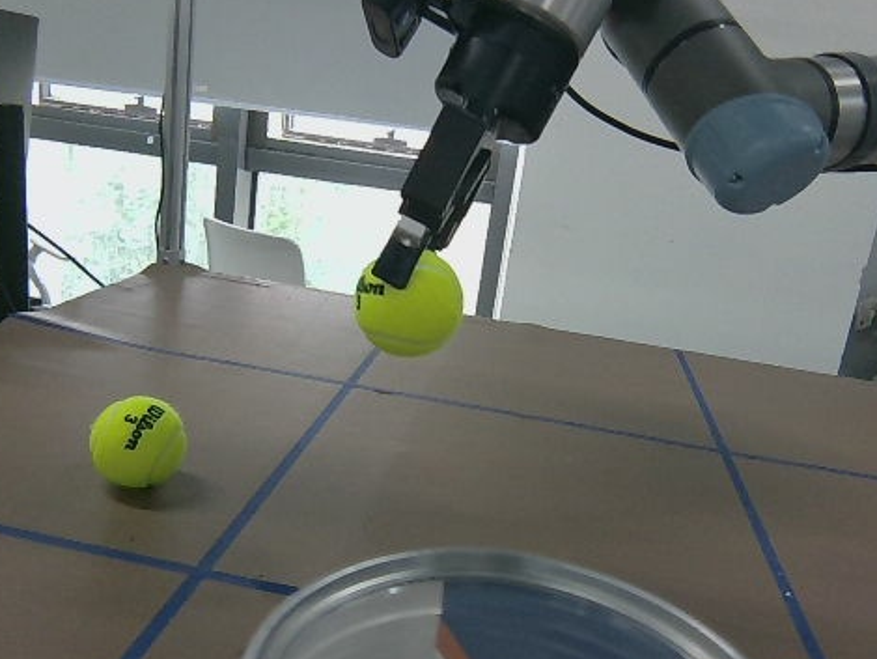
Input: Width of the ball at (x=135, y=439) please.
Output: 67 millimetres
